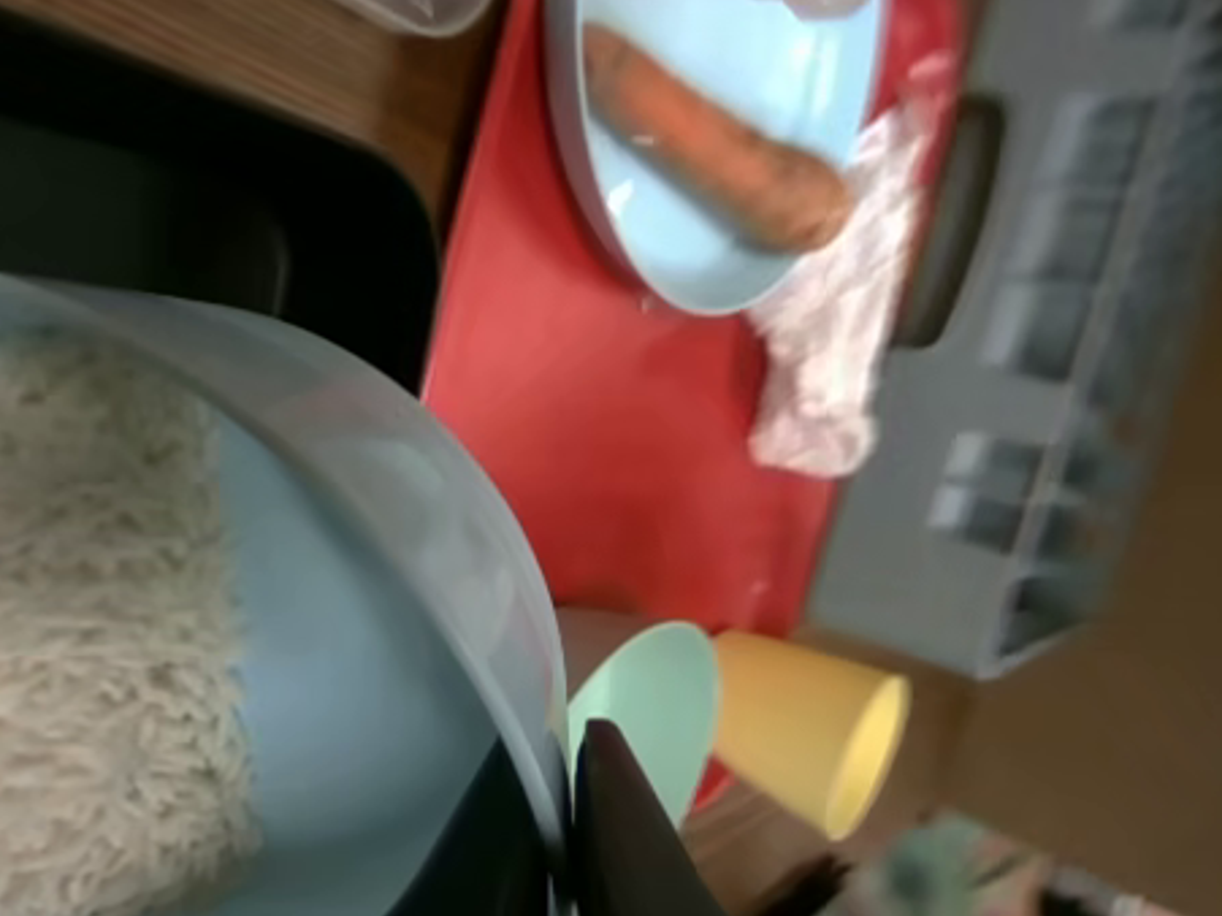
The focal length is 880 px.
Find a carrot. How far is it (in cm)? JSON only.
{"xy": [762, 180], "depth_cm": 28.6}
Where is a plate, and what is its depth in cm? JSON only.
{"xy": [787, 69], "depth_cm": 32.9}
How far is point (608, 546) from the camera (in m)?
0.330
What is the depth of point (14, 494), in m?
0.101
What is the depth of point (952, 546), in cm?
48.1
